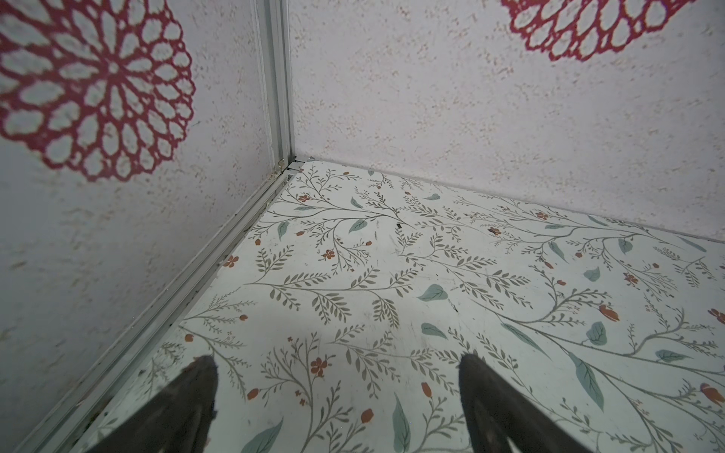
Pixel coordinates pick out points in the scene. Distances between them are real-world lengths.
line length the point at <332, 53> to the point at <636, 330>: 47.0 centimetres
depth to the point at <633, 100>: 32.3 centimetres
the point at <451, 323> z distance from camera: 23.7 centimetres
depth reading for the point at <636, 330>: 24.2 centimetres
